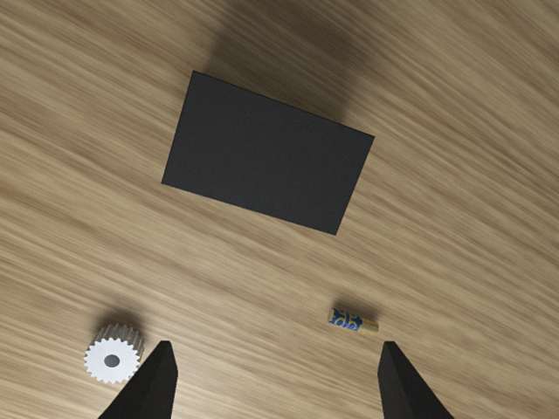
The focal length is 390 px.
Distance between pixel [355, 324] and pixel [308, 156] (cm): 19.5
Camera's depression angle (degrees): 72
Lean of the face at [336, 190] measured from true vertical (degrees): 90
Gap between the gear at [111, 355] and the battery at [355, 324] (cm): 17.5
